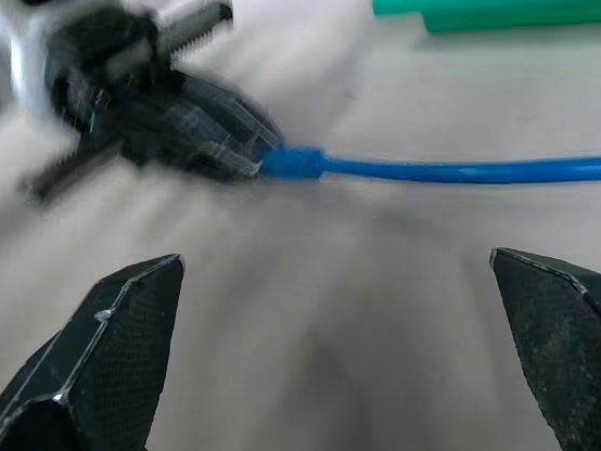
**Question:** How much farther than the point at (467,282) is the point at (229,94) from the camera? (Unit: millimetres)
**Answer:** approximately 49 mm

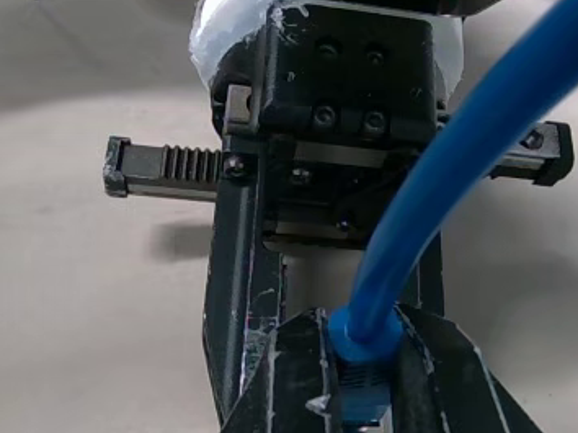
**Question:** How much farther than the point at (353,337) is the point at (35,371) from the camera? (Unit: millimetres)
**Answer:** approximately 69 mm

